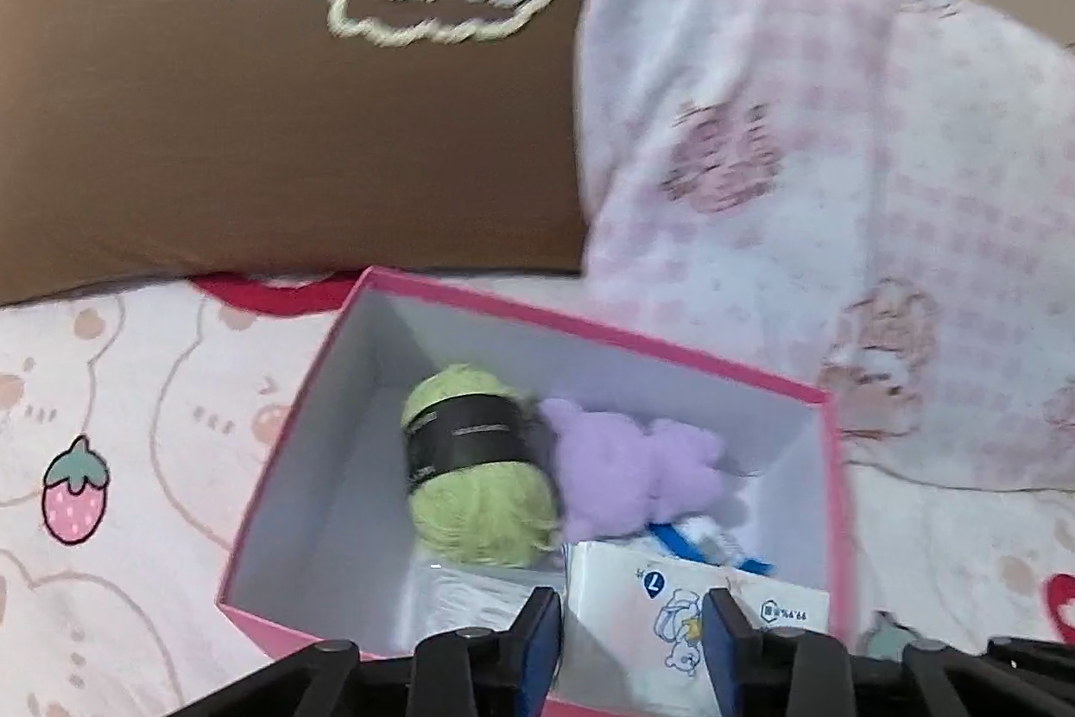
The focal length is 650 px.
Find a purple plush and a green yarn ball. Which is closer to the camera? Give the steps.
Purple plush: pixel (634, 473), depth ~ 37.3 cm
Green yarn ball: pixel (478, 469), depth ~ 33.1 cm
Compare the depths: 33.1 < 37.3
Answer: green yarn ball
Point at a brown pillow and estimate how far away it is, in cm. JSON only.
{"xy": [258, 111], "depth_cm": 34.1}
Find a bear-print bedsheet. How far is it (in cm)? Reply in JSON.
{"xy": [85, 456], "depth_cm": 32.9}
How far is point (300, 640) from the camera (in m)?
0.233
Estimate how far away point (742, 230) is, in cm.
39.0
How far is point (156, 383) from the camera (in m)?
0.371
